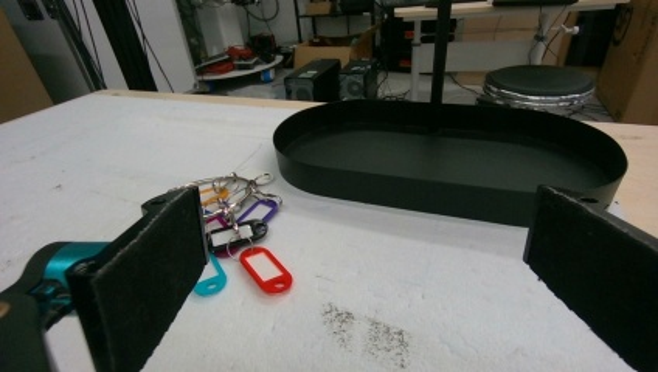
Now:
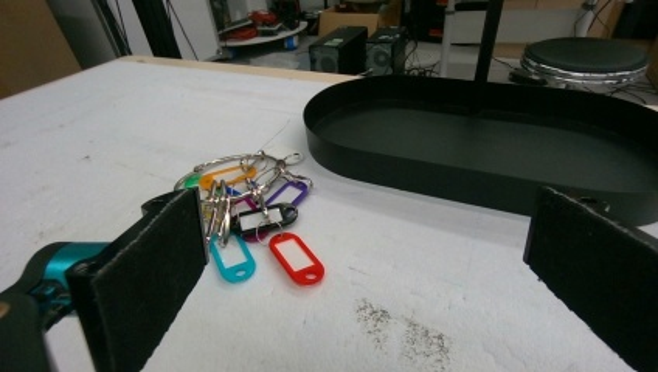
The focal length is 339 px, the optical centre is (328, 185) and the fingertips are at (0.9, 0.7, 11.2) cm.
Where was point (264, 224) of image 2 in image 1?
[234, 240]
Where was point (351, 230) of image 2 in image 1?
[318, 241]
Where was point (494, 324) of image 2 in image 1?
[449, 318]
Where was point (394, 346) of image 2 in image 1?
[358, 344]
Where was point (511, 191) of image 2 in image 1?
[464, 198]
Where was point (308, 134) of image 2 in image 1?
[278, 155]
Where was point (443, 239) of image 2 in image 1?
[404, 245]
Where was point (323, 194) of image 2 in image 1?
[292, 210]
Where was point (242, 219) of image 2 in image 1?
[214, 236]
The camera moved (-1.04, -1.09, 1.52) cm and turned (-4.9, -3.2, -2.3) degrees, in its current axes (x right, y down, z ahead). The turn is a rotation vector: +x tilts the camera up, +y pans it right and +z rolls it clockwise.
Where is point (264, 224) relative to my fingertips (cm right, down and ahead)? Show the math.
Match in image 1: (234, 240)
Lens distortion: small
With the camera's turn undone = (234, 240) rotated by (4.9, 3.2, 2.3) degrees = (253, 207)
Parallax in y = 207 - 224 = -17 px
Pixels from centre = 207 - 185 = 22 px
Depth = (focal length * move down - pixels from centre * move ahead) / parallax = (339 * (-1.09) - 22 * 1.52) / (-17) = (-369.51 - 33.44) / (-17) = -402.95 / (-17) = 23.7 cm
Right of the camera = (x - centre x) * depth / focal length = (264 - 328) * 23.7 / 339 = -4.5 cm
Down from the camera = (y - centre y) * depth / focal length = (224 - 185) * 23.7 / 339 = 2.7 cm
Offset = (right, down, depth) - fingertips = (-4.5, 2.7, 23.7) - (0.9, 0.7, 11.2) = (-5.4, 2.0, 12.5) cm
Between the fingers? no
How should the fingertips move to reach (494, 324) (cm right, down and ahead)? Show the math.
Match in image 1: (449, 318)
Lens distortion: small
With the camera's turn undone = (449, 318) rotated by (4.9, 3.2, 2.3) degrees = (462, 293)
Parallax in x = 462 - 494 = -32 px
Pixels from centre = 462 - 328 = 134 px
Depth = (focal length * move right - pixels from centre * move ahead) / parallax = (339 * (-1.04) - 134 * 1.52) / (-32) = (-352.56 - 203.68) / (-32) = -556.24 / (-32) = 17.4 cm
Right of the camera = (x - centre x) * depth / focal length = (494 - 328) * 17.4 / 339 = 8.5 cm
Down from the camera = (y - centre y) * depth / focal length = (324 - 185) * 17.4 / 339 = 7.1 cm
Offset = (right, down, depth) - fingertips = (8.5, 7.1, 17.4) - (0.9, 0.7, 11.2) = (7.6, 6.4, 6.2) cm
Between the fingers? no
